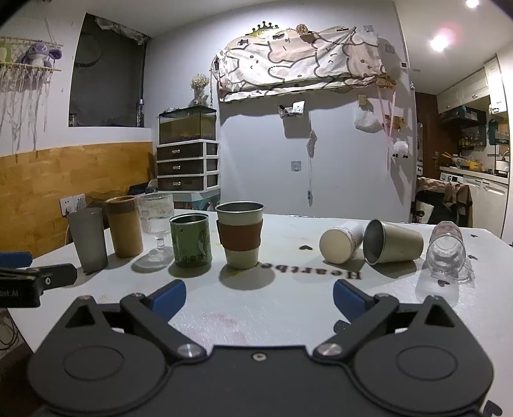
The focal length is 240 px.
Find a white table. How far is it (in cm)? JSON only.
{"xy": [289, 231], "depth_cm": 58.7}
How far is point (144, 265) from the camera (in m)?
0.41
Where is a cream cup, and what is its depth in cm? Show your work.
Position in the image: (338, 245)
Edge pixels: (337, 226), (349, 259)
Size in pixels = √((349 - 337)² + (259 - 226)²) = 35 px
True size ≈ 6.0 cm
Depth = focal length · true size / size in pixels = 240 · 6.0 / 35 = 41.1 cm
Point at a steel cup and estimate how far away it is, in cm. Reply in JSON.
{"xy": [396, 245], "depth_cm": 35.4}
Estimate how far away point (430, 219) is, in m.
1.11
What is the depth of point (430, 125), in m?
2.49
